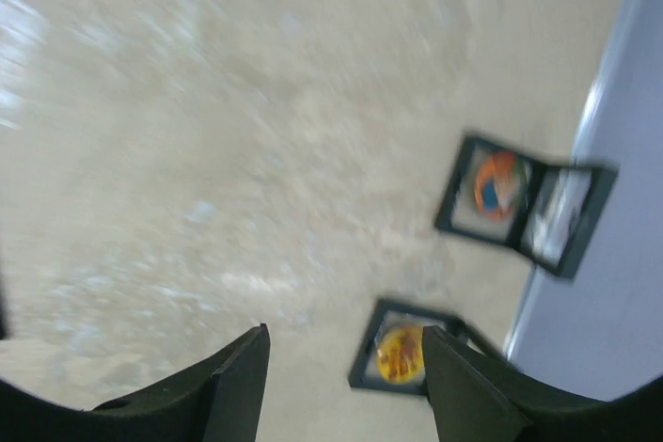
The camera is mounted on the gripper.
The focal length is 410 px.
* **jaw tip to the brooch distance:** 163 mm
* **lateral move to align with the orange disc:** right by 115 mm
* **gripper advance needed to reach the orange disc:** 143 mm
